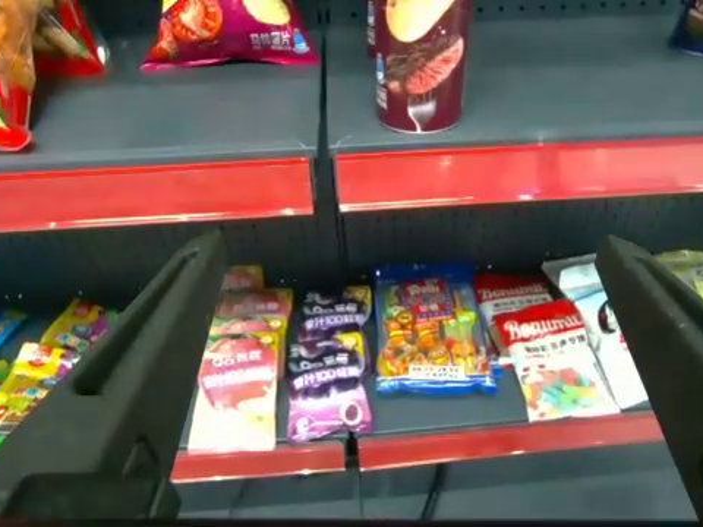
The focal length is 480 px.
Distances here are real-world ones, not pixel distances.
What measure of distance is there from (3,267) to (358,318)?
55.3 centimetres

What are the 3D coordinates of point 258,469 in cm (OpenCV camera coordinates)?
(-11.7, 26.6, 61.0)

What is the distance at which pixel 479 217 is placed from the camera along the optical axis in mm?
740

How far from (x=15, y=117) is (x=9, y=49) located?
0.07 meters

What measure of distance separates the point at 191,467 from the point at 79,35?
50.0 cm

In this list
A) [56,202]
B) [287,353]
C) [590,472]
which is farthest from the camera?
[590,472]

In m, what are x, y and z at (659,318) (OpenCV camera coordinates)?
(0.065, 0.012, 0.094)

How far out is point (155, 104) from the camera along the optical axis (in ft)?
1.34

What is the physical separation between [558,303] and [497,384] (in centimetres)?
16.4

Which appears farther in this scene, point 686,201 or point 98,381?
point 686,201

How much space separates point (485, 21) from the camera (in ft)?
1.82

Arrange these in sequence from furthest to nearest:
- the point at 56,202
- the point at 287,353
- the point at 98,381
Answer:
the point at 287,353
the point at 56,202
the point at 98,381

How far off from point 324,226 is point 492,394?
34.8 cm

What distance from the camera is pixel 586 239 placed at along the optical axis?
78.6 centimetres

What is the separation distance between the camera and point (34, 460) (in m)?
0.07

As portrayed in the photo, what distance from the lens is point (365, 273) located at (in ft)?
2.63

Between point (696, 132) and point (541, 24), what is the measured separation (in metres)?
0.29

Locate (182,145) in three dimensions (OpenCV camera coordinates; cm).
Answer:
(-11.7, -8.2, 34.0)

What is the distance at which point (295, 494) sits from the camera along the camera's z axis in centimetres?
93.0

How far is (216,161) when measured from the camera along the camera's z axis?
330 mm

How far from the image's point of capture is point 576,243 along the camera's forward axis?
0.79 meters

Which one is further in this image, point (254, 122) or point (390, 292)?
point (390, 292)
